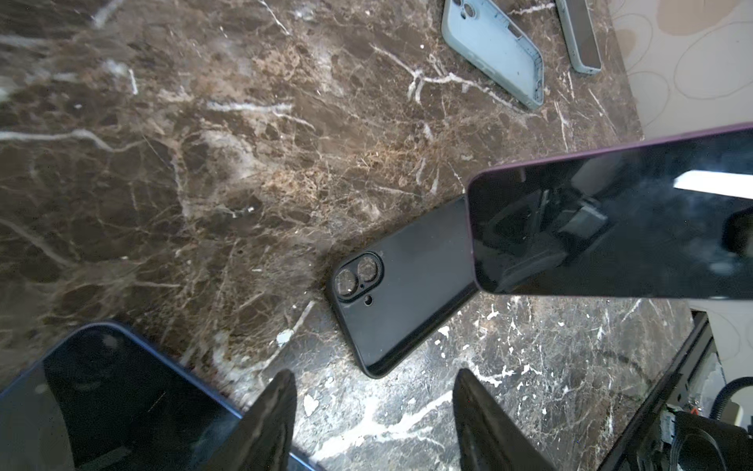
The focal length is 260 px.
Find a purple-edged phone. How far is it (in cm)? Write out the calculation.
Position in the image: (628, 219)
Opposite edges: (610, 148), (610, 296)
Apparent size = 296 − 148 = 148 px
Actual size ≈ 6.7 cm
Distance = focal length × actual size ÷ apparent size = 260 × 6.7 ÷ 148 = 11.8 cm
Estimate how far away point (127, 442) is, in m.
0.111
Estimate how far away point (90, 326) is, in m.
0.110
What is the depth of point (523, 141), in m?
0.292
